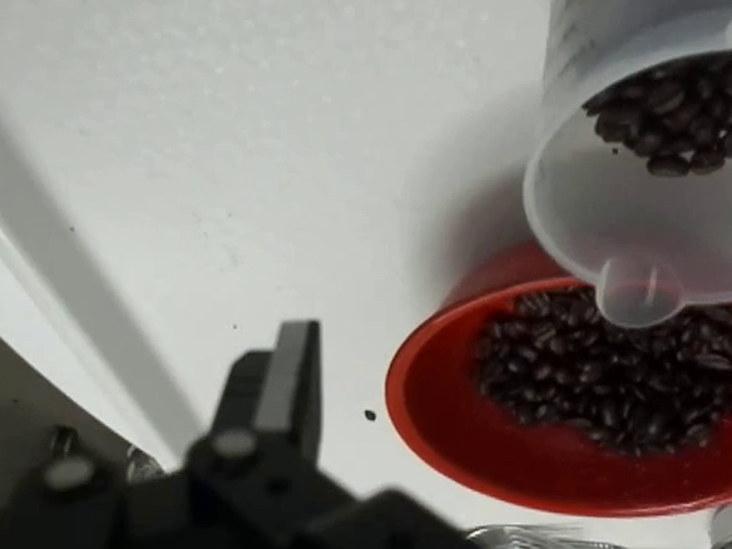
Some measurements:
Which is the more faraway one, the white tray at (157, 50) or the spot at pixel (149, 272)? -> spot at pixel (149, 272)
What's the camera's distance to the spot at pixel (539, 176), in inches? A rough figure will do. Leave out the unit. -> 8
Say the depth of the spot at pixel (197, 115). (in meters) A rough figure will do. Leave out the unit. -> 0.32
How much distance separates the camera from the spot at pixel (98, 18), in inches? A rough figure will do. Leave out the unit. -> 12
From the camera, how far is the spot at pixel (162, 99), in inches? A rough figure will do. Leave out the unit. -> 13
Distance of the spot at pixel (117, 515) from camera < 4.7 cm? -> No.
